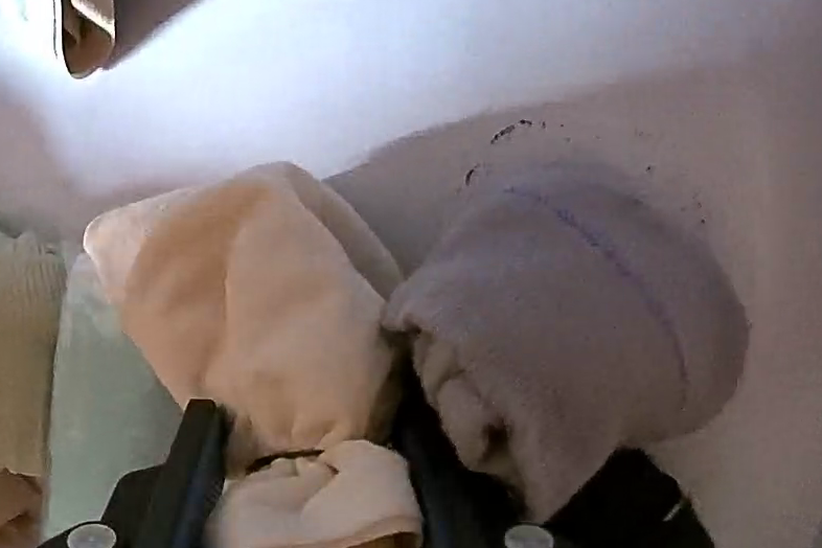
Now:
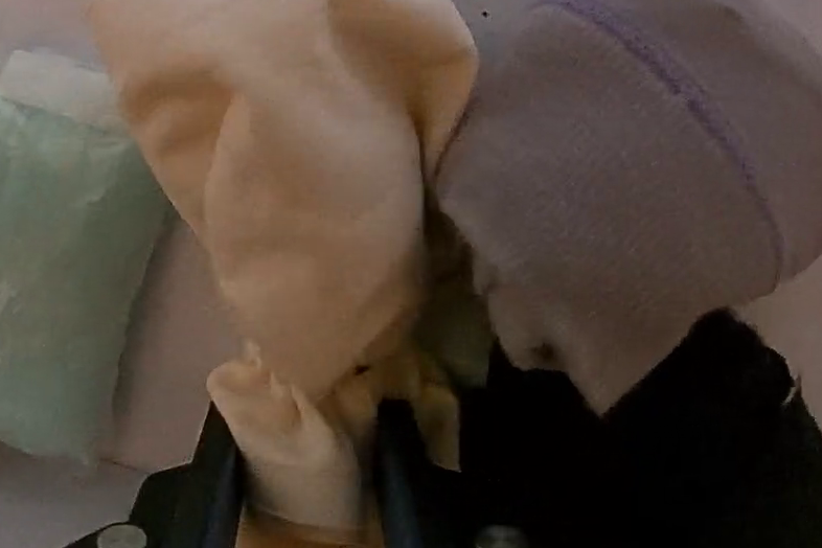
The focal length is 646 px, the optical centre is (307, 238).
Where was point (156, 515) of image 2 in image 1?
on the gripper
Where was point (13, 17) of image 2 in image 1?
[82, 210]
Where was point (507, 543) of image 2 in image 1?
on the gripper
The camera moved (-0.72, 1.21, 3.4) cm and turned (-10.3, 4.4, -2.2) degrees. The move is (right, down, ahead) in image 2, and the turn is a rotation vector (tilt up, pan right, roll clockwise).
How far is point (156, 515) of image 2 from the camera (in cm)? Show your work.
Match in image 1: it moves with the camera, so can't triangulate
Depth by eye: about 8.4 cm
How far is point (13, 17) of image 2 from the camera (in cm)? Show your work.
Match in image 1: (82, 210)
Lens distortion: too large to triangulate
Depth by eye: about 14.9 cm
